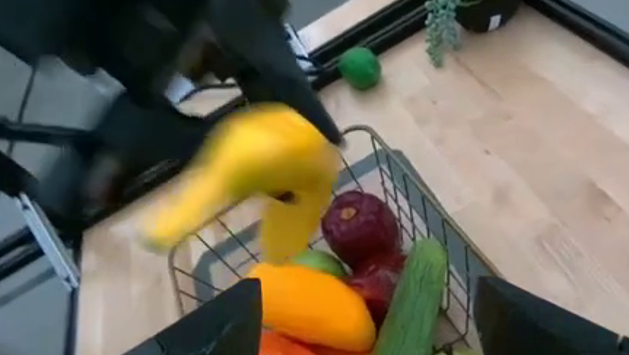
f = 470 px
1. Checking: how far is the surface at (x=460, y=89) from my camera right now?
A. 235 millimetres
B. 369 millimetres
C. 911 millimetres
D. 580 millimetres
D.
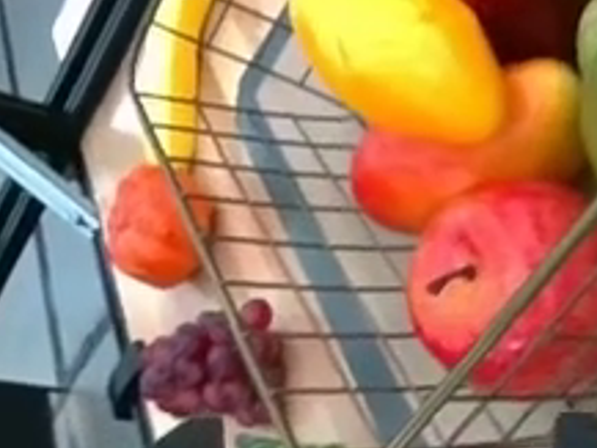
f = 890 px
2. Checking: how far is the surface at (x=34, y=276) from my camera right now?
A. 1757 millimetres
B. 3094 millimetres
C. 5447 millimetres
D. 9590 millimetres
B.
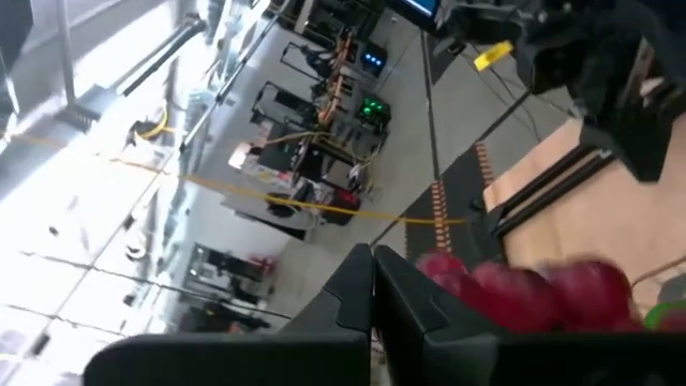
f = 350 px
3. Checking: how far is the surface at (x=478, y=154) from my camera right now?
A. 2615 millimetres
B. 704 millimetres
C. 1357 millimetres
A.
